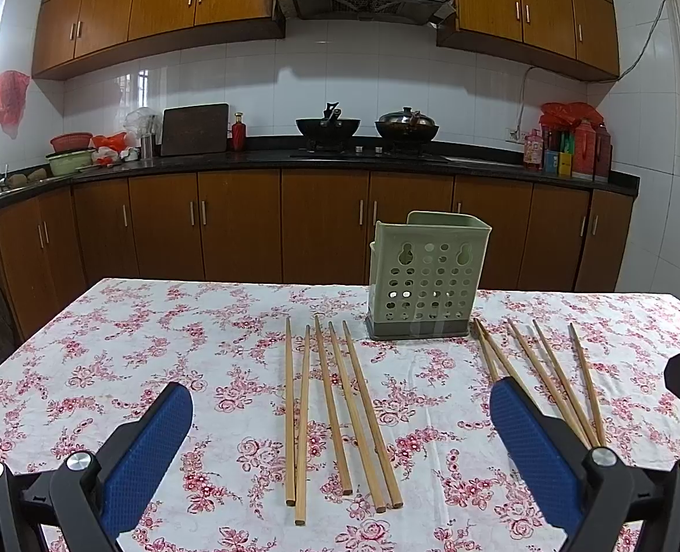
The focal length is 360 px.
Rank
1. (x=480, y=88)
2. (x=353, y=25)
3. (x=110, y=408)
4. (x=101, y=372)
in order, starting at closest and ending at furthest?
(x=110, y=408) → (x=101, y=372) → (x=353, y=25) → (x=480, y=88)

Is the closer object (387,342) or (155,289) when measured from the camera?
(387,342)

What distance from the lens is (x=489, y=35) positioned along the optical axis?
1.390 m

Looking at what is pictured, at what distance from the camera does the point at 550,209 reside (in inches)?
59.01

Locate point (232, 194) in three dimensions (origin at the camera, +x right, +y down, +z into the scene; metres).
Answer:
(-0.459, -0.348, 1.459)

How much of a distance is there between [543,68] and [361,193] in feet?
5.081

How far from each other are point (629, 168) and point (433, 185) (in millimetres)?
1275

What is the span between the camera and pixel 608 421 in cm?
26.1

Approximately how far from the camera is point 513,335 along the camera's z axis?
427mm

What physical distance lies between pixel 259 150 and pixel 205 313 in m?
1.610

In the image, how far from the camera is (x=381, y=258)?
1.229 feet

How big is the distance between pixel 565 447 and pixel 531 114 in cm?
234.0

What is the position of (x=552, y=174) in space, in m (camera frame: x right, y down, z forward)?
(1.167, -0.564, 1.673)

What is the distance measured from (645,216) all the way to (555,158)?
2.101 ft

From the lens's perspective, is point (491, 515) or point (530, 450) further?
point (491, 515)

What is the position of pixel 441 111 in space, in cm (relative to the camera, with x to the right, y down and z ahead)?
(58.2, -94.2, 185.1)

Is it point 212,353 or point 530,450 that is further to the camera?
point 212,353

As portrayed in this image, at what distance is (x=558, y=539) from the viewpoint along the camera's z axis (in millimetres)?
161

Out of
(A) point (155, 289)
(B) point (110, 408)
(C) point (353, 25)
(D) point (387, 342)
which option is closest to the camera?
(B) point (110, 408)

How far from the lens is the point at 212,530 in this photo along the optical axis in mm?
178

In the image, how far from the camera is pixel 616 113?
1510 mm

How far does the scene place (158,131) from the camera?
183.1cm

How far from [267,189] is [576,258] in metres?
1.576
